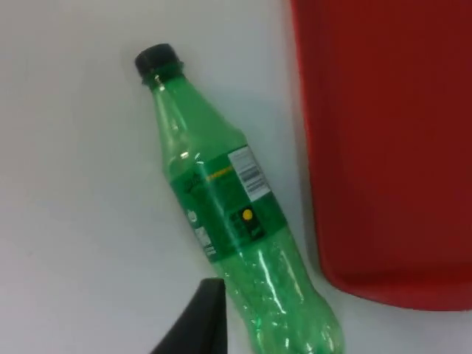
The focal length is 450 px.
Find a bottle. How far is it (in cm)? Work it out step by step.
Position in the image: (212, 171)
Opposite edges: (192, 226), (269, 188)
Size in the image = √((269 − 192)² + (226 − 188)²) = 86 px
True size ≈ 5.7 cm
Distance = focal length × true size ÷ size in the image = 450 × 5.7 ÷ 86 = 29.8 cm
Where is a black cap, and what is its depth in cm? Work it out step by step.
Position in the image: (159, 55)
Opposite edges: (136, 66), (174, 51)
Size in the image = √((174 − 136)² + (66 − 51)²) = 41 px
True size ≈ 2.8 cm
Distance = focal length × true size ÷ size in the image = 450 × 2.8 ÷ 41 = 30.7 cm
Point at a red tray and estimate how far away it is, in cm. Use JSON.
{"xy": [386, 64], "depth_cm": 40.3}
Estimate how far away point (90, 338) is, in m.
0.298
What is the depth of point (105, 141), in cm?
31.8
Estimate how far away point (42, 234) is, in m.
0.297
